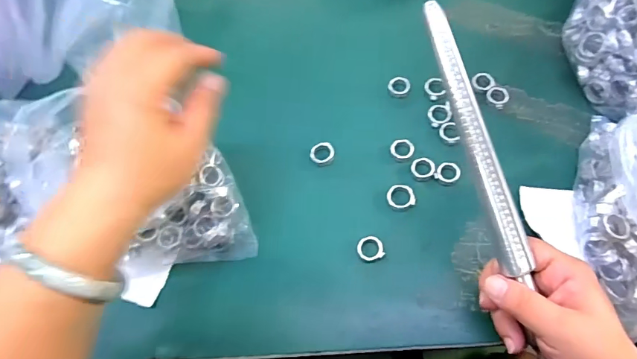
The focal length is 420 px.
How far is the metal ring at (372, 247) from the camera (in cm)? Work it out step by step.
Endpoints: (356, 249), (384, 249)
Physical size ~ 2.4 cm
Apparent size = 384 - 356 = 28 px
Distance = focal length * physical size / apparent size = 420 * 2.4 / 28 = 36.0 cm
